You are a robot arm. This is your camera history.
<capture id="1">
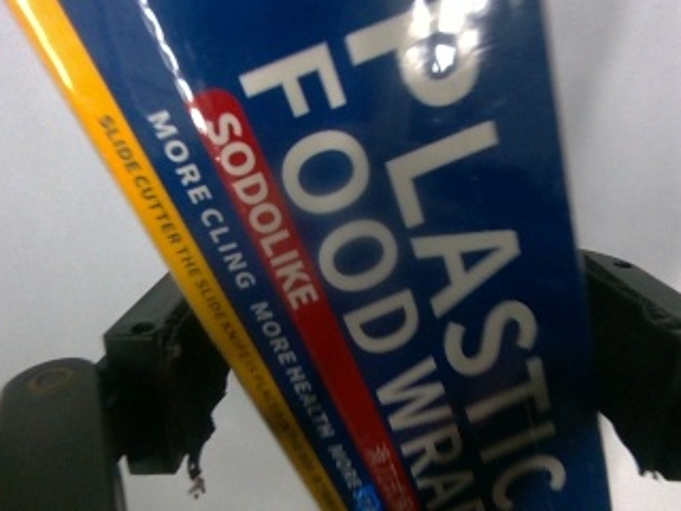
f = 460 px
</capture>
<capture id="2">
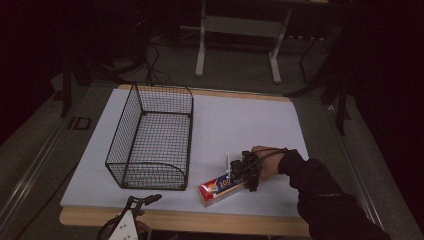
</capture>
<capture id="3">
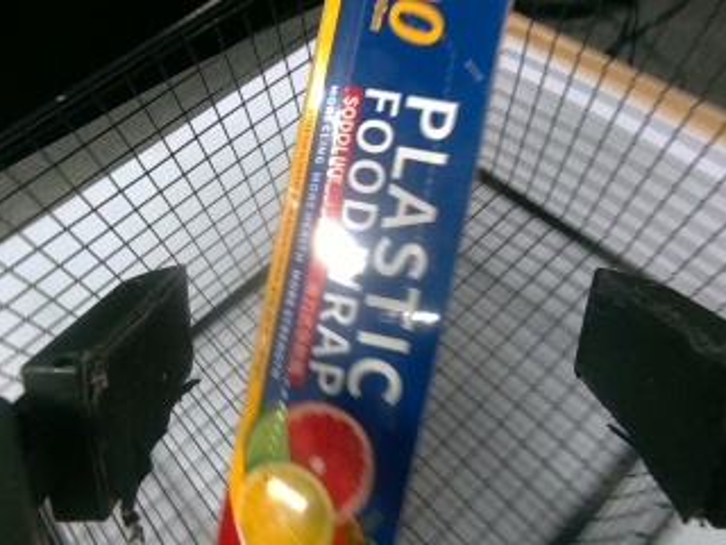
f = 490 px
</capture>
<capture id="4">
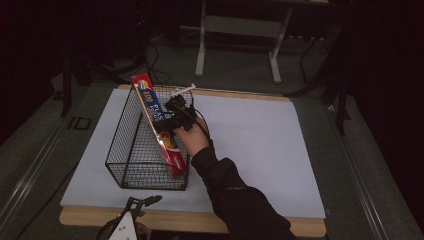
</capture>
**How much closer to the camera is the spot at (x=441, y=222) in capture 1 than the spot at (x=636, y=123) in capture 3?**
6.8 inches.

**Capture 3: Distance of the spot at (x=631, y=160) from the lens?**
9.7 inches.

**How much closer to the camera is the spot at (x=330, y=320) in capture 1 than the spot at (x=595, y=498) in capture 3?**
6.4 inches.

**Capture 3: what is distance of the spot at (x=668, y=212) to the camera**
9.8 inches.

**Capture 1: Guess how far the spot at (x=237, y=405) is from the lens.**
5.4 inches.

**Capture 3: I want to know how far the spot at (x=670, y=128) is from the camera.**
8.8 inches.

